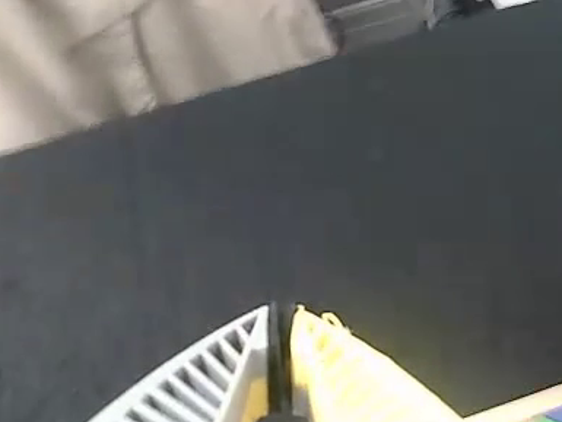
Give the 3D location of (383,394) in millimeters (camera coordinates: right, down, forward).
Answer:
(16, 29, 102)

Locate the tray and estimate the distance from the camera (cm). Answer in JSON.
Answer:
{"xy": [543, 403], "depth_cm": 34.1}

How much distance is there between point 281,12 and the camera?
2.381ft

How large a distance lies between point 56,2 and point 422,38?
356mm

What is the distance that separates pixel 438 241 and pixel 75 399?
245 mm

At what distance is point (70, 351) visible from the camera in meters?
0.43

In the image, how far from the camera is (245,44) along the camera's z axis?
0.74 m

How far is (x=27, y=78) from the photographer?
26.21 inches

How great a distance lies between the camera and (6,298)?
18.41 inches

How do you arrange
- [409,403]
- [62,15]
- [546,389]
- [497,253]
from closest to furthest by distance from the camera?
[409,403], [546,389], [497,253], [62,15]

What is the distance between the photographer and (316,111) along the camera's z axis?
1.656 ft

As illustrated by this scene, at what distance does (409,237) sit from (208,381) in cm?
33.0

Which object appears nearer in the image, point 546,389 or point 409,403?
point 409,403

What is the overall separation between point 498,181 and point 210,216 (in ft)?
0.65

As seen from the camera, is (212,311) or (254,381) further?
(212,311)

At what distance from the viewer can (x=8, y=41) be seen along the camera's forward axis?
63.8cm

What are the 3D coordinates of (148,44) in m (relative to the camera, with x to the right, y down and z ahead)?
(-0.140, -0.175, 0.708)

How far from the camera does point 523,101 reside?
0.47 m
